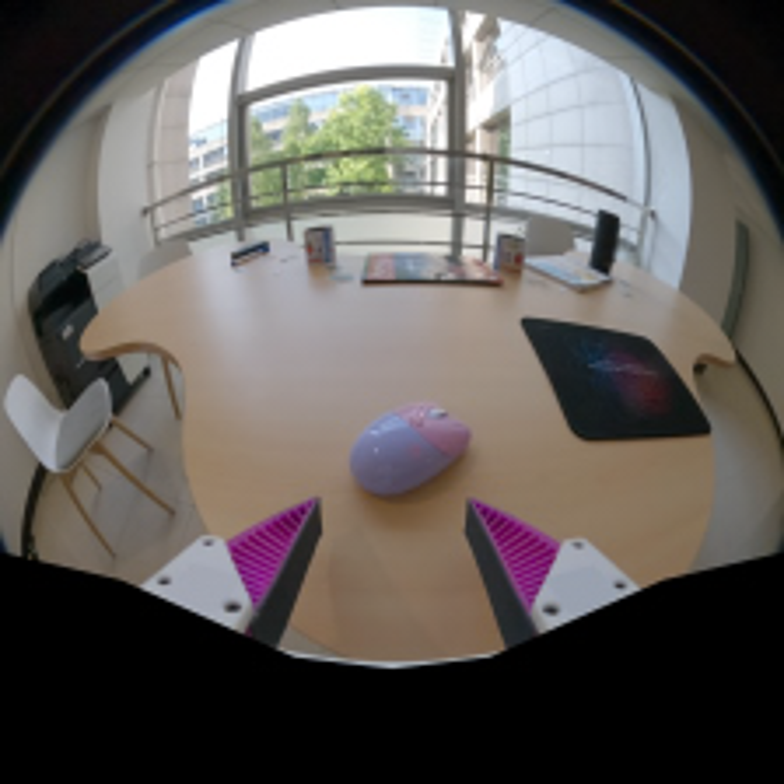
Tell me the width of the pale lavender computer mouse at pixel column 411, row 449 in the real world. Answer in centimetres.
Roughly 5.7 cm
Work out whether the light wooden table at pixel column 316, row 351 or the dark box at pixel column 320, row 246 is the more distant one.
The dark box
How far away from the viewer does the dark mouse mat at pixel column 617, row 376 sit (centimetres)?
Roughly 32.9 cm
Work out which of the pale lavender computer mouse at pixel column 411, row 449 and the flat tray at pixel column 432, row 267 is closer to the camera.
The pale lavender computer mouse
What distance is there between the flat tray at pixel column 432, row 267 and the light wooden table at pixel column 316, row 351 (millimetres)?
Roughly 362 mm
